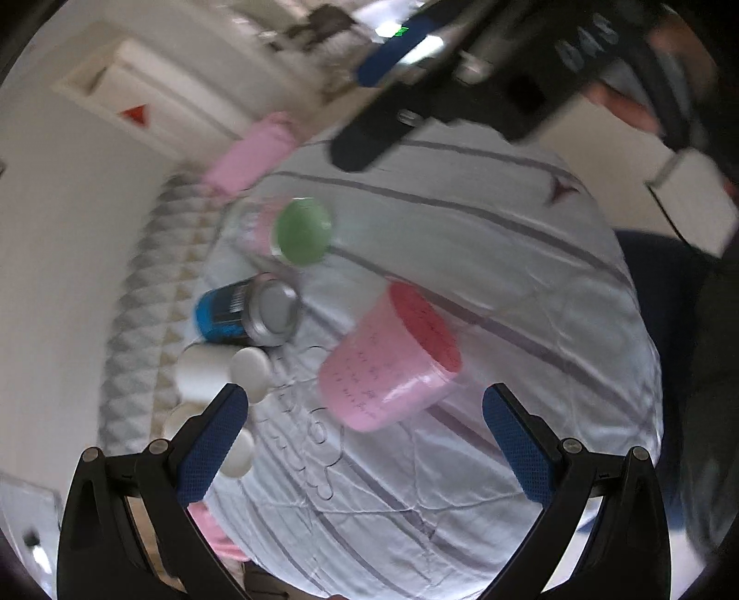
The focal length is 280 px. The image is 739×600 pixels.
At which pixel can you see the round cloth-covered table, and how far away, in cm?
[462, 484], 13.0 cm

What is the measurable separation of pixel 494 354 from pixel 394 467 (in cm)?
9.2

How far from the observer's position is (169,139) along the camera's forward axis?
181.2 cm

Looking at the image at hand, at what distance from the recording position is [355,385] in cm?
13.4

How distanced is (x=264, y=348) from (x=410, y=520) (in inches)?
7.86

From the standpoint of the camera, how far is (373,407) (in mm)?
134

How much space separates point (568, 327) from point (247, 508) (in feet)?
1.01

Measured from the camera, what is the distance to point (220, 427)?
0.08 metres

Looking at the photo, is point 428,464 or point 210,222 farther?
point 210,222

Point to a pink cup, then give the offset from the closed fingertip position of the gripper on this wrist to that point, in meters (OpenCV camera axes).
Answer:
(390, 364), offset (0.013, -0.008, -0.005)

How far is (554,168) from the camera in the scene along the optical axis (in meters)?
0.15

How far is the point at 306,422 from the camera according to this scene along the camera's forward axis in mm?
208

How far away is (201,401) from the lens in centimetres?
23.1

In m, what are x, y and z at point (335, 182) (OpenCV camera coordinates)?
(-0.030, -0.132, 0.290)

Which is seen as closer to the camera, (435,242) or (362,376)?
(362,376)

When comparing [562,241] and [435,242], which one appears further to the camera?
[435,242]

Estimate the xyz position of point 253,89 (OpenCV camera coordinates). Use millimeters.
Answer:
(-941, -1853, 1812)

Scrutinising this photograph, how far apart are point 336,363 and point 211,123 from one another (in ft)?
9.30

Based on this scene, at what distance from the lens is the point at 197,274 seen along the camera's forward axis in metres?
1.21
